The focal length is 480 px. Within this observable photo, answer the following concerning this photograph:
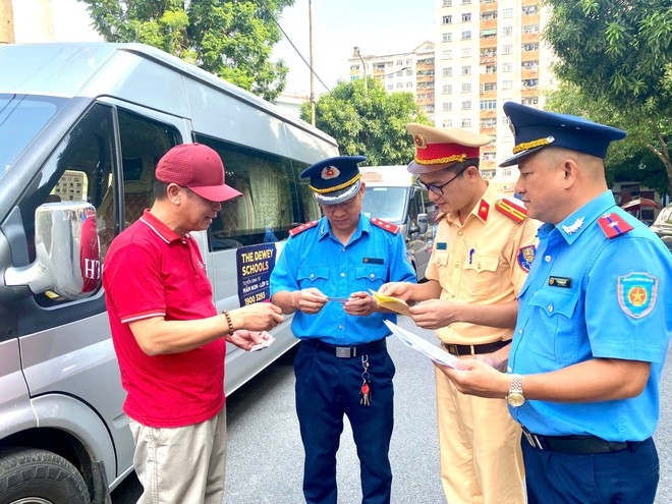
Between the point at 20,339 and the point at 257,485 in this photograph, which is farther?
the point at 257,485

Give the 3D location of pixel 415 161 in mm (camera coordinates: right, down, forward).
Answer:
(378, -428, 2246)

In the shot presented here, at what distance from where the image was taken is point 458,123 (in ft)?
197

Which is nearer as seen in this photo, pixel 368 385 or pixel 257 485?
pixel 368 385

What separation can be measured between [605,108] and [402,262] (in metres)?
9.79

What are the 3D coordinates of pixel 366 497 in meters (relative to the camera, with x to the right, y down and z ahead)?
(0.15, 1.23, 2.38)

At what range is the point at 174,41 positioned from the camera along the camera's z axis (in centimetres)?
1020

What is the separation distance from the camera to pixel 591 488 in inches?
51.6

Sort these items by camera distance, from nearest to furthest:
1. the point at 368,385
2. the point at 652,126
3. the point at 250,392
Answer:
1. the point at 368,385
2. the point at 250,392
3. the point at 652,126

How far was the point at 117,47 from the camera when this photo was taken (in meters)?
2.41

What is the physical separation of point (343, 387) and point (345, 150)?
60.1 ft

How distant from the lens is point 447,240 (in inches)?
90.4

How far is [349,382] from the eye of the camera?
2283mm

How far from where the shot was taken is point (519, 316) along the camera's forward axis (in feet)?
5.18

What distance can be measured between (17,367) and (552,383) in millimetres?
1823

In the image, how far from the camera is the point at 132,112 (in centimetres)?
246

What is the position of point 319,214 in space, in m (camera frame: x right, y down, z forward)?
(-0.22, -0.48, 6.11)

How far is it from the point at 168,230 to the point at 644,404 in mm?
1606

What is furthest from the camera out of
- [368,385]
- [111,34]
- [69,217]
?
[111,34]

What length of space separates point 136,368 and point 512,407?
1.31 m

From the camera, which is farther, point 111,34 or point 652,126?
point 652,126

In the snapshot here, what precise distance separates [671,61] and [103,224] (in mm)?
8795

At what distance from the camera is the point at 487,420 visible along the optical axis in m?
1.98
